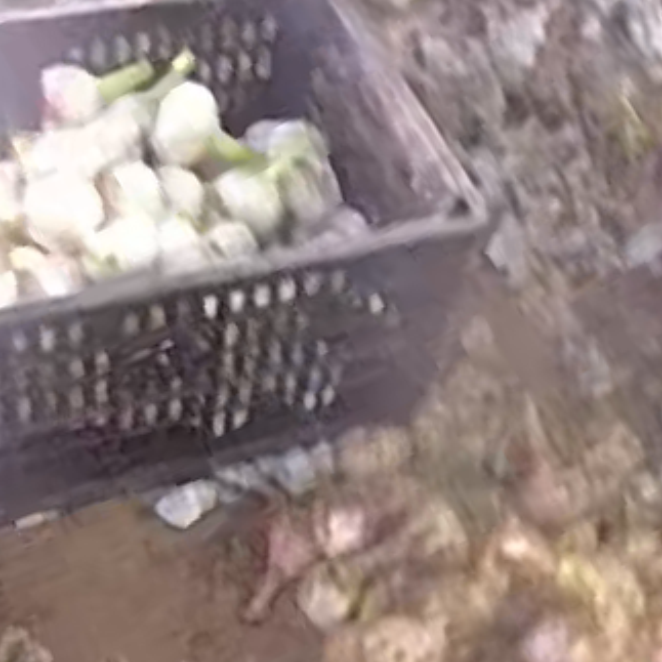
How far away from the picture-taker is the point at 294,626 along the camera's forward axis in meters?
0.879

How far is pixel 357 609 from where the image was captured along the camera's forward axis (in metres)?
0.821

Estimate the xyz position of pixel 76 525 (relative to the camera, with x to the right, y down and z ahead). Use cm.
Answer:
(-18.3, 14.0, 87.1)

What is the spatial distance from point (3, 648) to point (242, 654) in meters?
0.161

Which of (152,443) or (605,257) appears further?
(605,257)

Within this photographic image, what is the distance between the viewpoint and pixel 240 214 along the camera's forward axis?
36.23 inches

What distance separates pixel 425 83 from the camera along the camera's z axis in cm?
110.7

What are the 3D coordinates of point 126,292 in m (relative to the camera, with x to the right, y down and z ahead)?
(-0.125, -0.024, 0.740)

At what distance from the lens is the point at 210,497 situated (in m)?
0.905

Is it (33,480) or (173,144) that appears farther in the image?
(173,144)

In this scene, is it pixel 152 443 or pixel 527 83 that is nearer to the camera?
pixel 152 443

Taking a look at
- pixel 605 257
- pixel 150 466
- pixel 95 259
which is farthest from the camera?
pixel 605 257

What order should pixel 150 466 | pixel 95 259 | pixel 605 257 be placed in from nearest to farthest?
pixel 95 259, pixel 150 466, pixel 605 257

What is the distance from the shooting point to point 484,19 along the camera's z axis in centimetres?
109.9

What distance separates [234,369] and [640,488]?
1.080 ft

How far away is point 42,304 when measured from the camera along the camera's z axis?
71.9 centimetres

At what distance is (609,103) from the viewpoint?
1.141m

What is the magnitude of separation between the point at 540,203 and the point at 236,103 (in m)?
0.299

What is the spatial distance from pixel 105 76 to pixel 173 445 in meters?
0.289

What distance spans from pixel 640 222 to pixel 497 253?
13.3cm

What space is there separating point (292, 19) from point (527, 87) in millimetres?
272

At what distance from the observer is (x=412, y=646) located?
0.746m

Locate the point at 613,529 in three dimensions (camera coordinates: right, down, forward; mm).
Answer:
(200, 141, 899)
